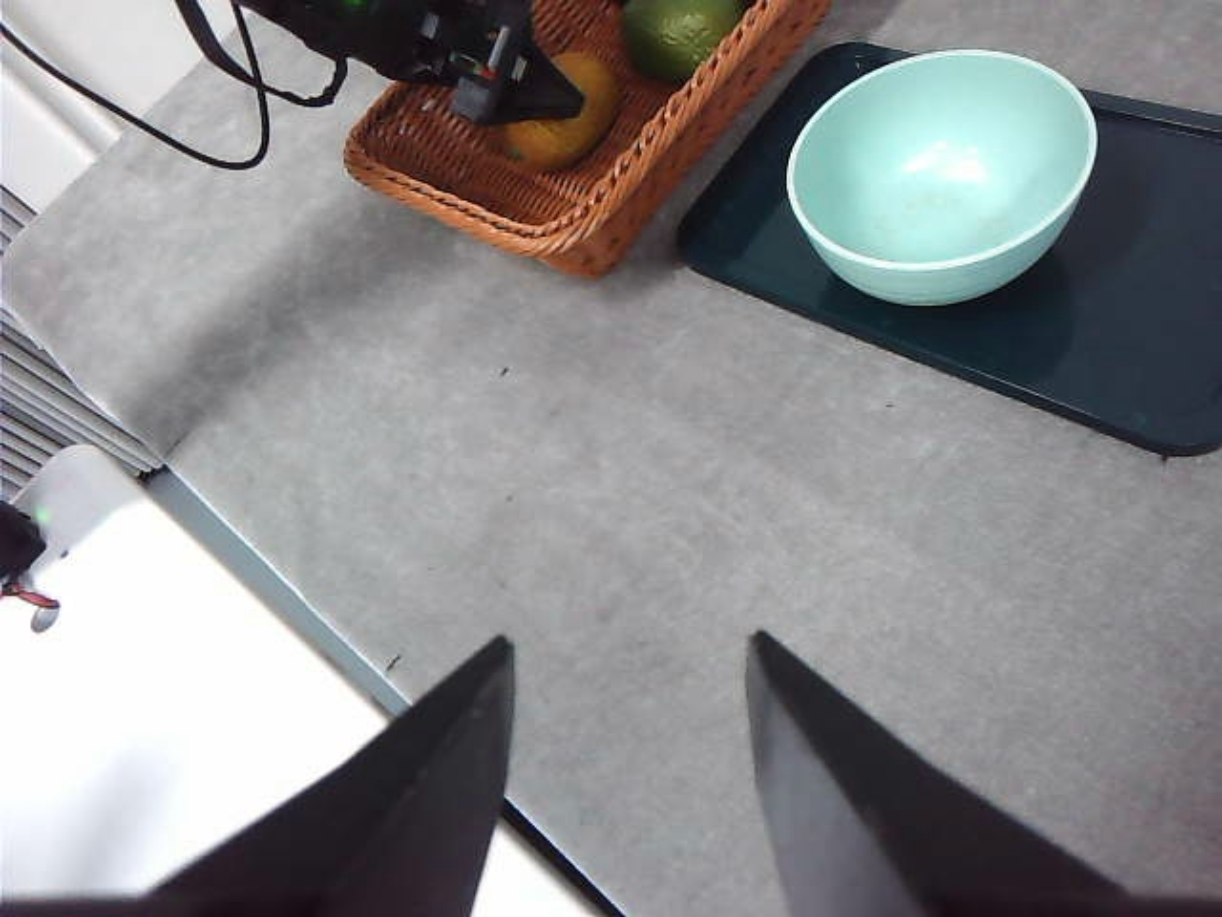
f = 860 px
Q1. Tell me how wide the bowl is.
A1. Approx. 0.118 m

Q2. From the camera, how far is the bowl?
A2. Approx. 0.408 m

Q3. distance from camera to the yellowish fruit?
A3. Approx. 0.467 m

